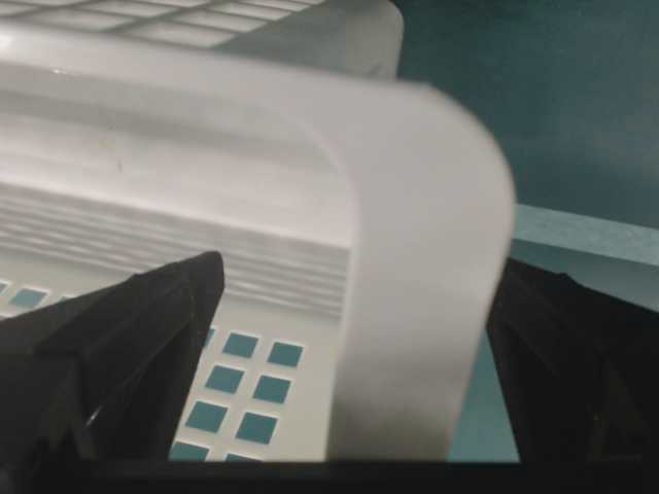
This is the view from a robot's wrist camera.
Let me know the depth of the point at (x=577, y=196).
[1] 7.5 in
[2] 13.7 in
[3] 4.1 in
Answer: [1]
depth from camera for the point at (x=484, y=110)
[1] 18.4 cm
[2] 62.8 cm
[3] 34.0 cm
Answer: [1]
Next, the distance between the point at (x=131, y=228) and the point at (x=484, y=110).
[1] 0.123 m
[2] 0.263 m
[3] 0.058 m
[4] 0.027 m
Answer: [1]
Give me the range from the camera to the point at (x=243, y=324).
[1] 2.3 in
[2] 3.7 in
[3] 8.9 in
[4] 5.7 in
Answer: [3]
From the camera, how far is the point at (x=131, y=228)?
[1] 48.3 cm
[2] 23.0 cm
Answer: [2]
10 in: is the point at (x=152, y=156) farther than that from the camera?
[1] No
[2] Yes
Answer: [1]
